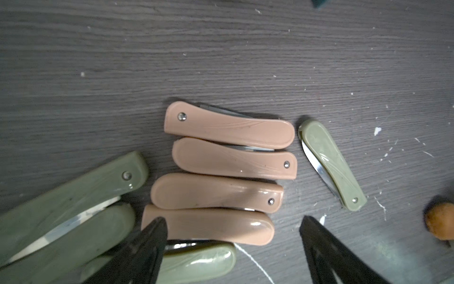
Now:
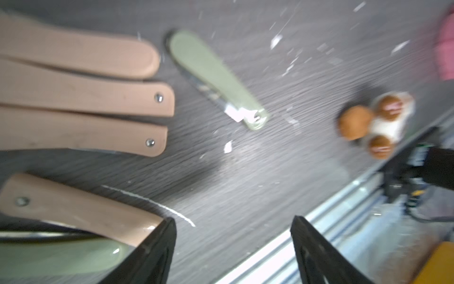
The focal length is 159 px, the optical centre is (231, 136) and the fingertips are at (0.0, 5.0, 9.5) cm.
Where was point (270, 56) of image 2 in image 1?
[372, 142]
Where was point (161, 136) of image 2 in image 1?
[279, 197]
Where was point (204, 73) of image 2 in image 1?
[321, 151]
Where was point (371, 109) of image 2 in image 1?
out of view
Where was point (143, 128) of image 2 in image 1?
[269, 189]
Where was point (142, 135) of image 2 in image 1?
[267, 195]
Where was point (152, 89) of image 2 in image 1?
[283, 157]
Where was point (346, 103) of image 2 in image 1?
[435, 196]
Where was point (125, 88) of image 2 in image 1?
[266, 157]
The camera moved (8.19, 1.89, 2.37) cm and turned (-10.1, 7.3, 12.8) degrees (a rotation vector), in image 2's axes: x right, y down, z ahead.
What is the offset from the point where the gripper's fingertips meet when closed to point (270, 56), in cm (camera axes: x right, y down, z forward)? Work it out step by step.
Match in image 1: (372, 142)
Lens distortion: small
Corrected for the turn = (372, 142) rotated by (10.1, -7.3, -12.8) degrees = (337, 88)
Shift in x = 337 - 270 = 67 px
Pixels from centre = 337 - 231 = 106 px
Depth = (focal length * move right - pixels from centre * move ahead) / shift = (159 * 8.19 - 106 * 2.37) / 67 = (1302.21 - 251.22) / 67 = 1050.99 / 67 = 15.7 cm
Right of the camera: about 3.9 cm
Down from the camera: about -7.4 cm
Offset = (right, down, depth) - fingertips = (3.9, -7.4, 15.7) - (0.0, 5.0, 9.5) = (3.9, -12.4, 6.2) cm
Is that point where the fingertips would close? no
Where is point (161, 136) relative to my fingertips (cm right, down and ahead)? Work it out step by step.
Match in image 1: (279, 197)
Lens distortion: small
Corrected for the turn = (279, 197) rotated by (10.1, -7.3, -12.8) degrees = (264, 156)
Shift in x = 264 - 161 = 103 px
Pixels from centre = 264 - 231 = 33 px
Depth = (focal length * move right - pixels from centre * move ahead) / shift = (159 * 8.19 - 33 * 2.37) / 103 = (1302.21 - 78.21) / 103 = 1224 / 103 = 11.9 cm
Right of the camera = (x - centre x) * depth / focal length = (161 - 231) * 11.9 / 159 = -5.2 cm
Down from the camera = (y - centre y) * depth / focal length = (136 - 136) * 11.9 / 159 = 0.0 cm
Offset = (right, down, depth) - fingertips = (-5.2, 0.0, 11.9) - (0.0, 5.0, 9.5) = (-5.2, -5.0, 2.4) cm
Is that point where the fingertips would close? no
